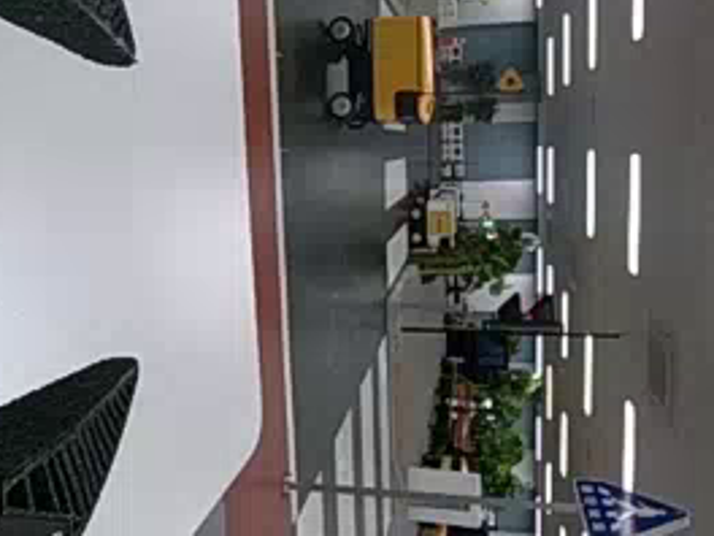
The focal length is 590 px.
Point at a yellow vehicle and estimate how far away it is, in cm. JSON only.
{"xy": [382, 63], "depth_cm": 409.7}
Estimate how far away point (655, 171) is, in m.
5.503
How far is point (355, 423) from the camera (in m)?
4.898
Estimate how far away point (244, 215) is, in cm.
61.5
